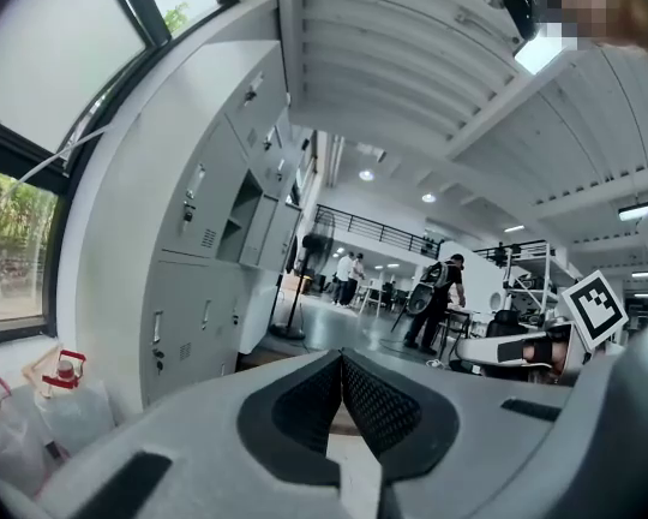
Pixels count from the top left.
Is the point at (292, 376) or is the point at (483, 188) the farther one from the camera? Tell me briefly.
The point at (483, 188) is further.

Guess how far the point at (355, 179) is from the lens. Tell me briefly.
Depth: 472 centimetres.

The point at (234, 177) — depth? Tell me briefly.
Roughly 65 centimetres from the viewpoint.

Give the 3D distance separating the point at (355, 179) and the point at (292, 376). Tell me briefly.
The distance is about 525 centimetres.

